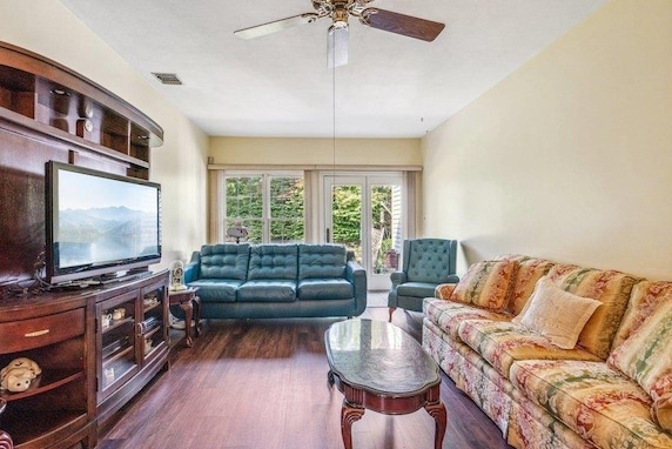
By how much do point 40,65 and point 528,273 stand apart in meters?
3.49

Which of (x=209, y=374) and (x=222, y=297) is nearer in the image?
(x=209, y=374)

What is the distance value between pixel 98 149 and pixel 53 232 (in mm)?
802

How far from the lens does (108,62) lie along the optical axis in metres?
2.86

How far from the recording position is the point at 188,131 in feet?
15.7

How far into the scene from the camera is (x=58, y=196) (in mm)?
1896

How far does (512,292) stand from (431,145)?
324cm

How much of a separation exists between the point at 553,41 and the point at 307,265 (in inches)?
132

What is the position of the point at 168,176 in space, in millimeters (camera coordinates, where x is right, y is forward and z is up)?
(-1969, 4053, 557)

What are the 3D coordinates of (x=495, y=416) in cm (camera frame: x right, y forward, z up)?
(94, 208, -114)

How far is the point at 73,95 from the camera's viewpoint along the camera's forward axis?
2.04 m

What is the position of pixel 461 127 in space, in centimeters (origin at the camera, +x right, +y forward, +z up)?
(163, 460, 126)

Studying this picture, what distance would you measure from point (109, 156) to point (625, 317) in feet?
11.7

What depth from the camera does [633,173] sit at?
2227 mm

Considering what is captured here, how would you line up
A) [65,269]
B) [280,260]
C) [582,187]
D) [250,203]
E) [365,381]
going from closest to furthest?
[365,381] → [65,269] → [582,187] → [280,260] → [250,203]

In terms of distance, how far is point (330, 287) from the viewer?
398cm

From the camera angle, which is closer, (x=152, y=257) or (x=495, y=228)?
(x=152, y=257)

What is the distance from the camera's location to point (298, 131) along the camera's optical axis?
5.47 m

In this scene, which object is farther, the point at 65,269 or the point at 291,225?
the point at 291,225

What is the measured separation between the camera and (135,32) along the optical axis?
2.63m

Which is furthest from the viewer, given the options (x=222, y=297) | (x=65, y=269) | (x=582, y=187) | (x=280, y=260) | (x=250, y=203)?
(x=250, y=203)

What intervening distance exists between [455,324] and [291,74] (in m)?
2.68

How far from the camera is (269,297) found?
3.85 metres
